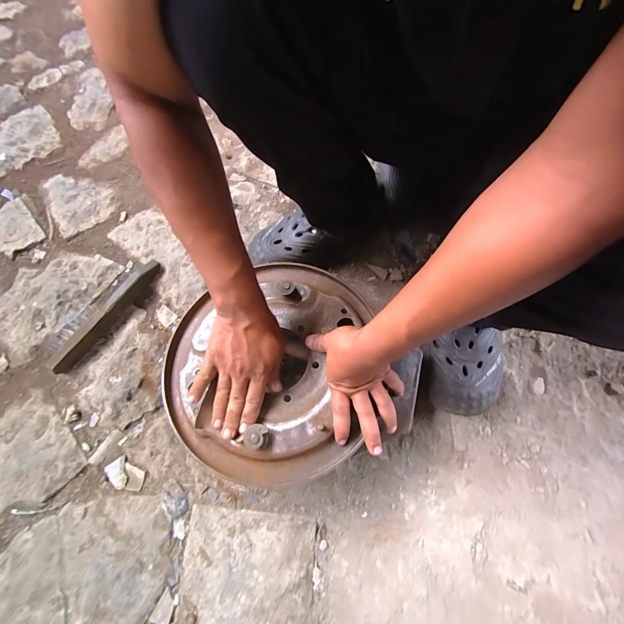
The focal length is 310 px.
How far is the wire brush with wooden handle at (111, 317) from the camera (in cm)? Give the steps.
Edge pixels: (160, 264), (52, 372)
Physical size ≈ 26.9 cm
Size in pixels = √((160 - 52)² + (372 - 264)²) = 153 px
Distance = focal length · physical size / size in pixels = 310 · 26.9 / 153 = 54.5 cm
